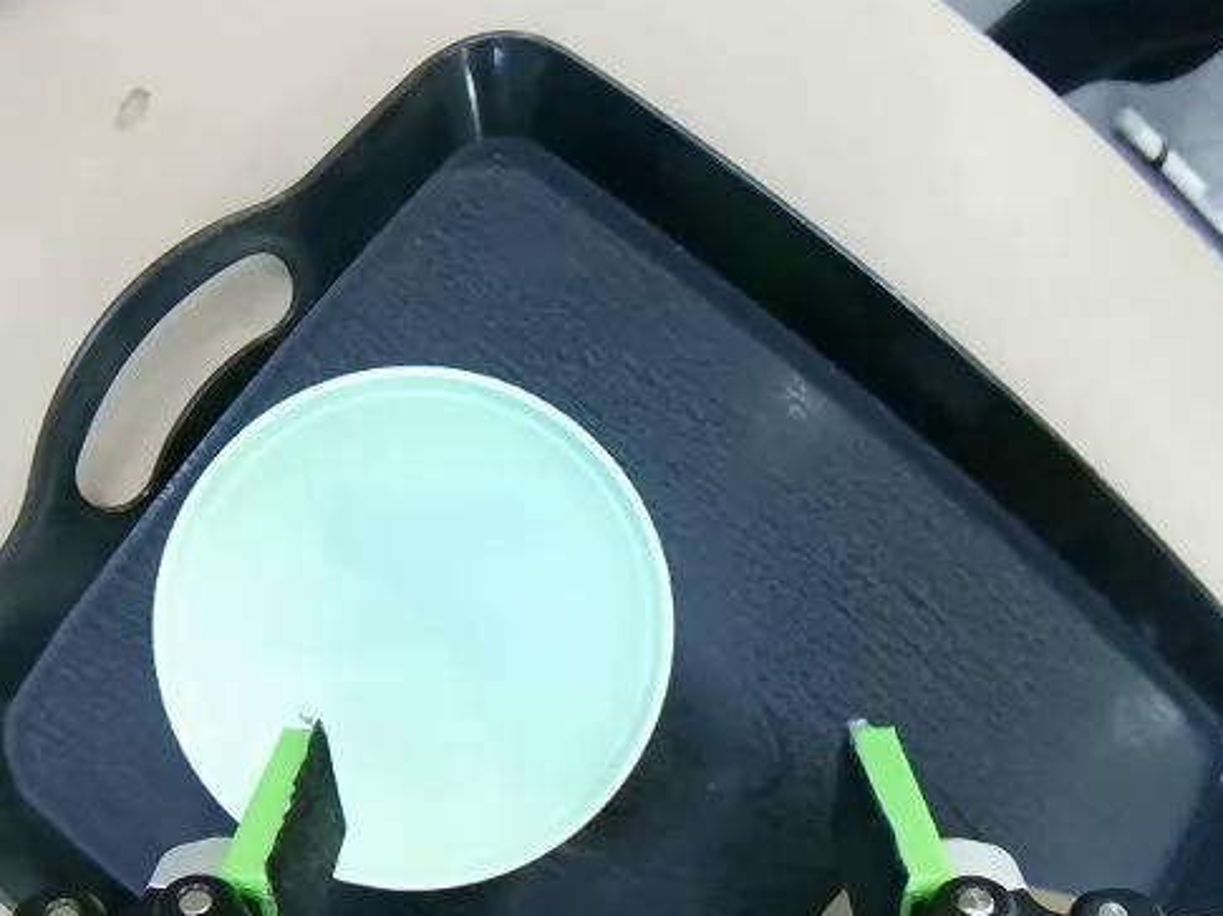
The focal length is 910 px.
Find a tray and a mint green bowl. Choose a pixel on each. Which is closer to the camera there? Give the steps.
Tray: pixel (893, 548), depth ≈ 26.5 cm
Mint green bowl: pixel (417, 566), depth ≈ 20.0 cm
Comparison: 20.0 < 26.5
Answer: mint green bowl
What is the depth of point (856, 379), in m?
0.27
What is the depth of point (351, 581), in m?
0.20
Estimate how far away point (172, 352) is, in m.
0.24
